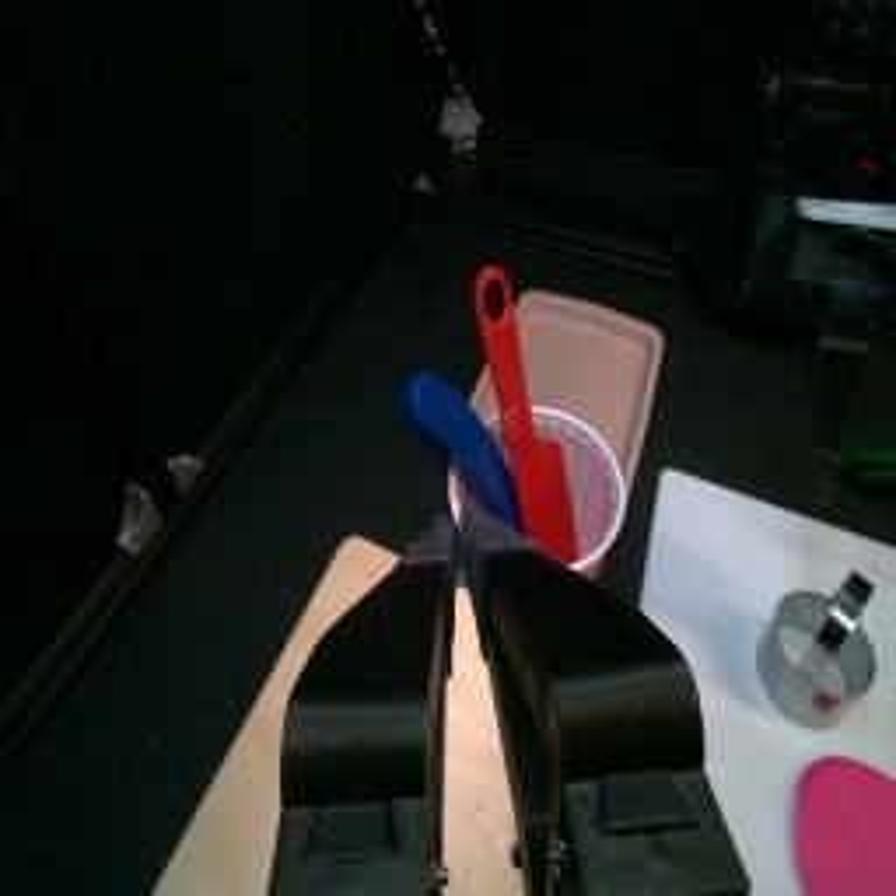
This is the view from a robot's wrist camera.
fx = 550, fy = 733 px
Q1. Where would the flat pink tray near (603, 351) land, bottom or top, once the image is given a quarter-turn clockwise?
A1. Bottom

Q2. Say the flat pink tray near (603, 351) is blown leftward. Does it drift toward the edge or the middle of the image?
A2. The middle

